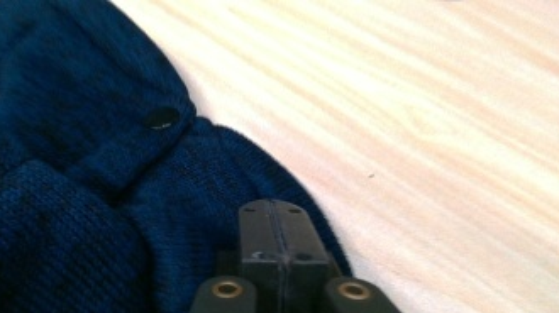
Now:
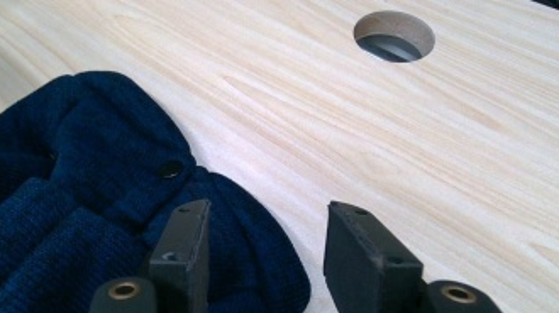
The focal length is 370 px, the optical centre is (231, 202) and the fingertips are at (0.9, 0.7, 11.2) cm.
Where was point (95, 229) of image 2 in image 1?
[56, 194]
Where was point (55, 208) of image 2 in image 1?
out of view
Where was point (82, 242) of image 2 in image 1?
[33, 213]
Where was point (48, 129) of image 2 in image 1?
out of view
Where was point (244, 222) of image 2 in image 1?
[263, 190]
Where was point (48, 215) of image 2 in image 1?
out of view
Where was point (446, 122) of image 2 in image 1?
[511, 72]
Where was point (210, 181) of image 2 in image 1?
[216, 136]
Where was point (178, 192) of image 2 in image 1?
[172, 148]
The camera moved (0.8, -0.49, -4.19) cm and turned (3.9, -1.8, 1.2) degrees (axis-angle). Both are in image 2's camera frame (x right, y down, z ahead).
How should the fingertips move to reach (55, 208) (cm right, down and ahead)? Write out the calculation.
Match in image 1: out of view, so can't triangulate
Depth ≈ 12.6 cm
Right of the camera = (x − centre x) × depth / focal length = (55 − 231) × 12.6 / 370 = -6.0 cm
Down from the camera = (y − centre y) × depth / focal length = (208 − 202) × 12.6 / 370 = 0.2 cm
Offset = (right, down, depth) − fingertips = (-6.0, 0.2, 12.6) − (0.9, 0.7, 11.2) = (-6.9, -0.5, 1.4) cm
Would the fingertips close on that exact spot? no
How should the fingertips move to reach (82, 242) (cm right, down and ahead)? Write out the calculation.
Match in image 1: (33, 213)
Lens distortion: small
Without the rotation = (33, 213) rotated by (-3.9, 1.8, -1.2) degrees = (47, 242)
Disparity in x = 47 − 82 = -35 px
Pixels from centre = 47 − 231 = -184 px
Depth = (focal length × move right − pixels from centre × move ahead) / disparity = (370 × 0.8 − (-184) × (-4.19)) / (-35) = (296 − 770.96) / (-35) = -474.96 / (-35) = 13.6 cm
Right of the camera = (x − centre x) × depth / focal length = (82 − 231) × 13.6 / 370 = -5.5 cm
Down from the camera = (y − centre y) × depth / focal length = (242 − 202) × 13.6 / 370 = 1.5 cm
Offset = (right, down, depth) − fingertips = (-5.5, 1.5, 13.6) − (0.9, 0.7, 11.2) = (-6.4, 0.8, 2.4) cm
Would the fingertips close on that exact spot? no
